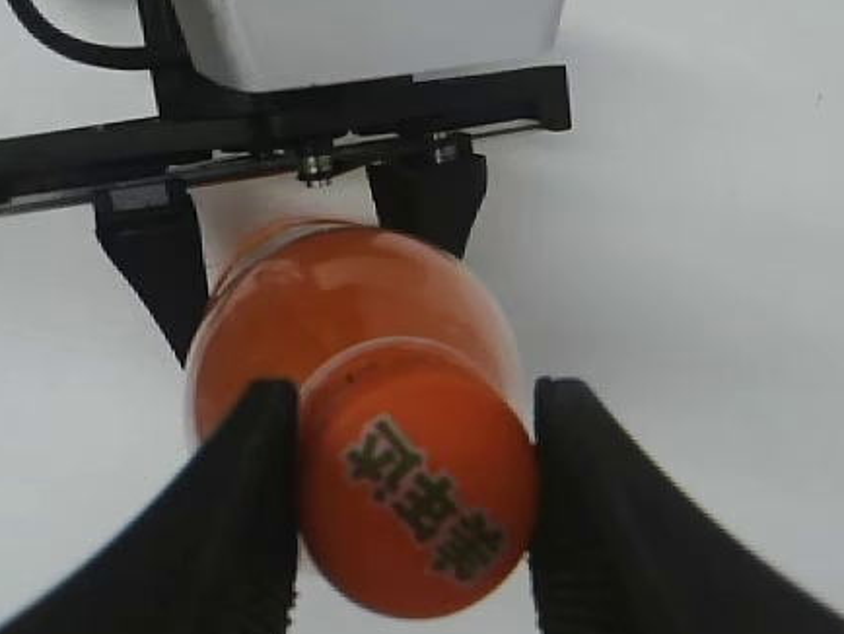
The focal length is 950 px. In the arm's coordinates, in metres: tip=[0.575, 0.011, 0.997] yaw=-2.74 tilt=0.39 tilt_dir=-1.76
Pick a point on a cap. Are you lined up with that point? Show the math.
Cap: at (419, 496)
Going straight down, the gripper lands at: (419, 453)
Gap right in the image ≈ -0.003 m
Gap up in the image ≈ 0.000 m
Image right, in the arm's axes = (cos(yaw), sin(yaw)) = (cos(-2.74), sin(-2.74)) = (-0.920, -0.391)
Image up, in the arm's axes = (-sin(yaw), cos(yaw)) = (0.391, -0.920)
Move = gap right · image right + gap up · image up = -0.003 · (-0.920, -0.391) + 0.000 · (0.391, -0.920) = (0.003, 0.001) m
Target = tip + move = (0.575, 0.011) + (0.003, 0.001) = (0.578, 0.012) m
Distance to move = √(0.003² + 0.001²) = 0.003 m
Lined up (within 0.02 m)? 0.003 < 0.02, so yes
